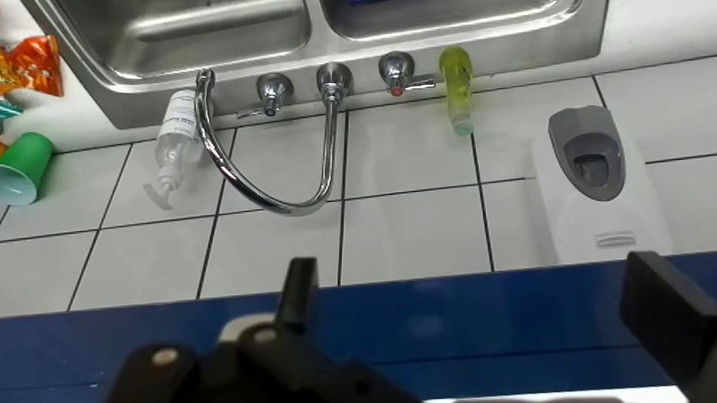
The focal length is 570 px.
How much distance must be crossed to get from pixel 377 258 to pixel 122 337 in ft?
1.472

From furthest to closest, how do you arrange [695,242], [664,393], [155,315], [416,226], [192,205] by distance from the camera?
1. [192,205]
2. [416,226]
3. [695,242]
4. [155,315]
5. [664,393]

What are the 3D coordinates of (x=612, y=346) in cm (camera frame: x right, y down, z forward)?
(12.9, 7.4, 28.6)

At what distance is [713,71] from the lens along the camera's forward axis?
84.2 cm

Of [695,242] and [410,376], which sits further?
[695,242]

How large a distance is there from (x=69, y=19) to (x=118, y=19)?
0.095 m

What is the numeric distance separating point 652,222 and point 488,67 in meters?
0.345

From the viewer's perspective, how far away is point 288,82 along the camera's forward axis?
915 millimetres

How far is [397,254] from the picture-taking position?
0.761 m

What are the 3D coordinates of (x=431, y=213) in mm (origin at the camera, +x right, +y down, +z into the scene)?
(101, 18, 793)

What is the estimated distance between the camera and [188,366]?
0.105 m

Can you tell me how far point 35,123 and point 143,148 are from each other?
188 mm

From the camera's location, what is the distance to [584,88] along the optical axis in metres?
0.878

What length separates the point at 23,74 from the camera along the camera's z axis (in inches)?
35.51

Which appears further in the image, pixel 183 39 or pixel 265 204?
pixel 183 39

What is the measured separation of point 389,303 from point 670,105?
26.95 inches

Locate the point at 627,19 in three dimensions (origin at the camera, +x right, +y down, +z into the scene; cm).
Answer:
(38.0, -25.8, 81.3)

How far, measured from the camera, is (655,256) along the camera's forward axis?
147 millimetres

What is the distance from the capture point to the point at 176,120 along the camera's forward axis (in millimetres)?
884

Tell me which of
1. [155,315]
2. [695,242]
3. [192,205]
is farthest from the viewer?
[192,205]

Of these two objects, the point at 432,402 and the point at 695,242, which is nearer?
the point at 432,402

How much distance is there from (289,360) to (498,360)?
0.698 ft

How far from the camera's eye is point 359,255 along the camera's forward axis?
77.3 cm
